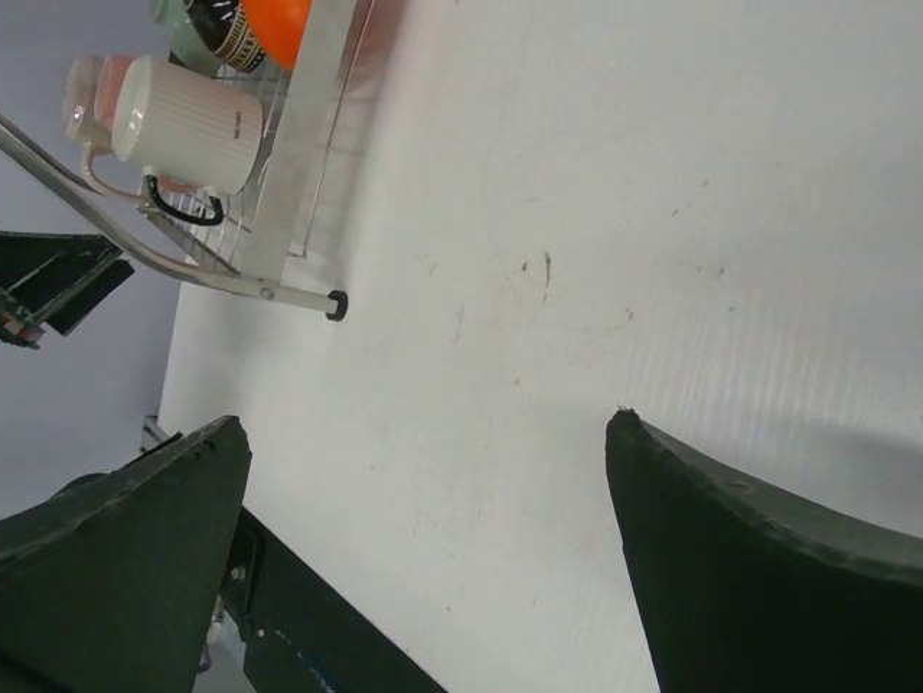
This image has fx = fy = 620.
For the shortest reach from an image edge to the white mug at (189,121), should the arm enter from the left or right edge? Left
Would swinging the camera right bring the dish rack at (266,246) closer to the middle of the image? No
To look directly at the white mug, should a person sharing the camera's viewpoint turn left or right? Left
